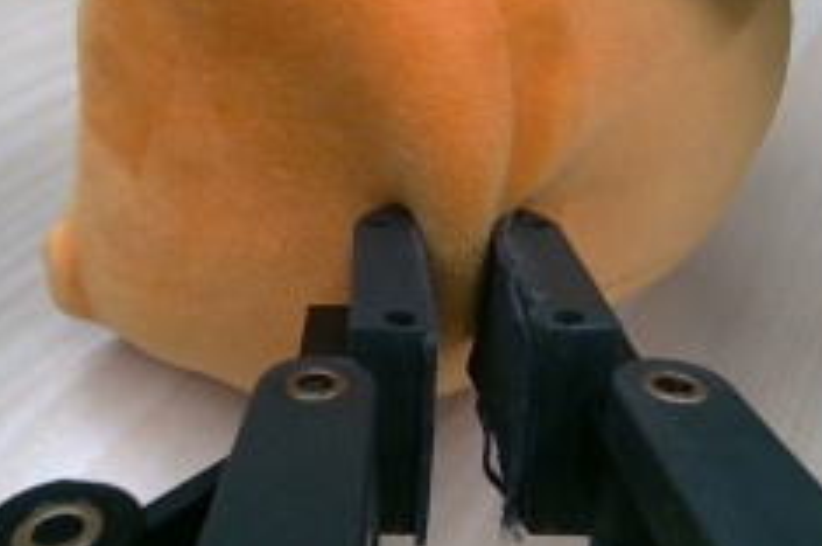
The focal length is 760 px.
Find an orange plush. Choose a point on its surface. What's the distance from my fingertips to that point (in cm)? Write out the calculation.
Where the fingertips would meet: at (449, 281), depth: about 11.4 cm
Orange plush: at (407, 19), depth: about 10.1 cm
Ahead = object depth - fingertip depth = 10.1 - 11.4 = -1.3 cm
Right of the fingertips: about -0.7 cm
Down from the fingertips: about -3.5 cm
Total distance = sqrt(ahead^2 + right^2 + down^2) = sqrt((-1.3)^2 + (-0.7)^2 + (-3.5)^2) = 3.8 cm
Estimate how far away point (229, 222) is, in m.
0.11
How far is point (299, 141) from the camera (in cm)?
9.8
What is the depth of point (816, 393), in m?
0.17
